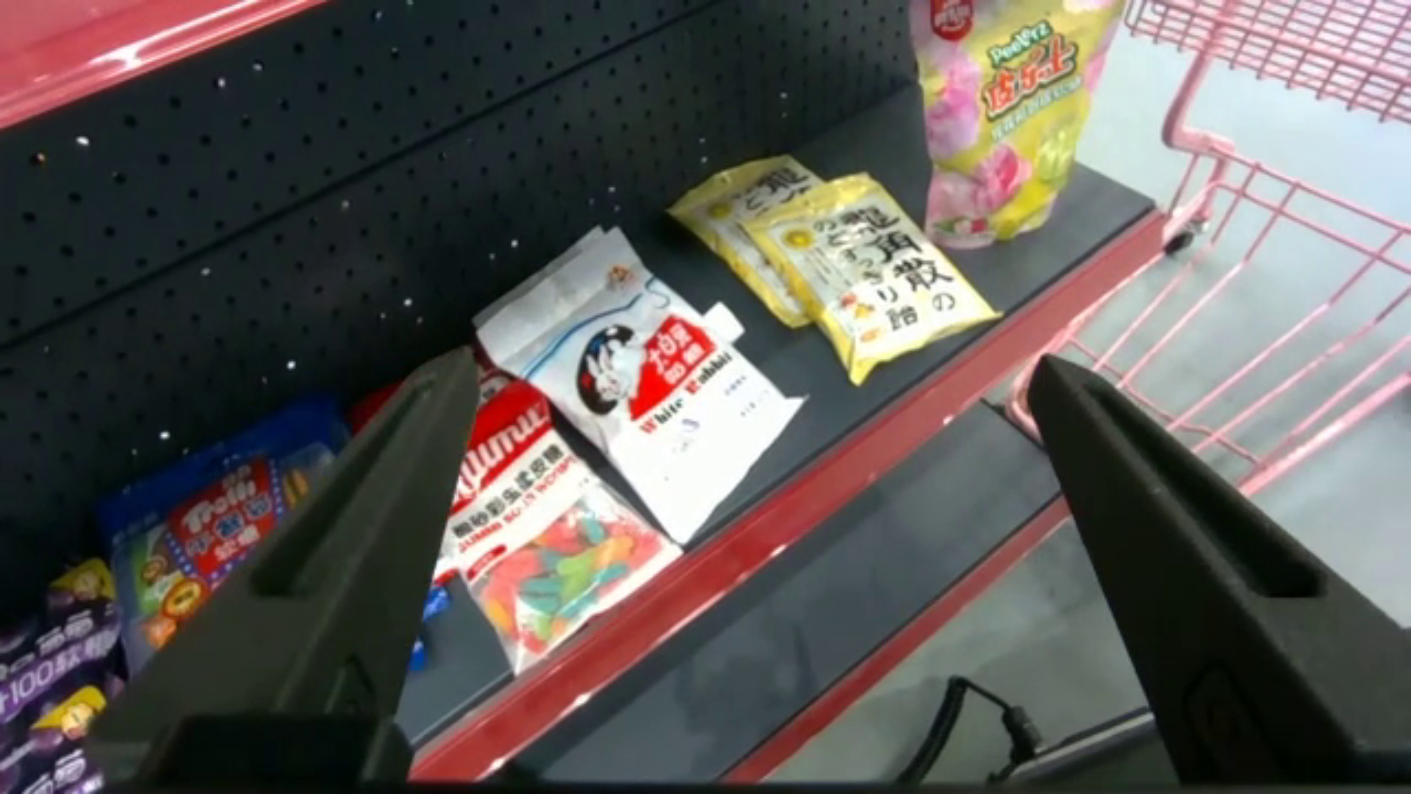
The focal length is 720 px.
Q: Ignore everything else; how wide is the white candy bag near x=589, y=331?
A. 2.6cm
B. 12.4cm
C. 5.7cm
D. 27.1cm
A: B.
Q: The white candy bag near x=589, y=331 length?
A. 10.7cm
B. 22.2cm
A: B.
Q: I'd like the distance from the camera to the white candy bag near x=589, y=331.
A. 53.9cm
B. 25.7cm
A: A.
